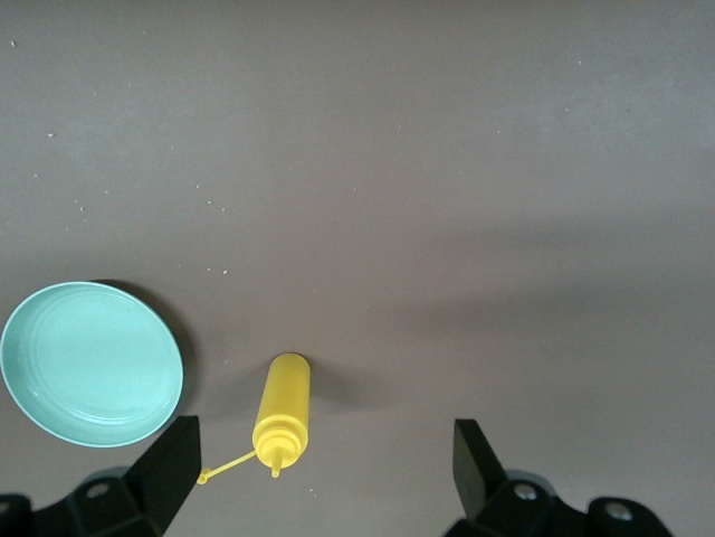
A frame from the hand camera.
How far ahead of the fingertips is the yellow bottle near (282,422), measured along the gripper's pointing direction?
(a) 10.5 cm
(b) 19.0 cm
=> b
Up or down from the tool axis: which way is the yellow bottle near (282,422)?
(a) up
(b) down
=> b
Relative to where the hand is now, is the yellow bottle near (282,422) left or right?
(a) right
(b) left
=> b
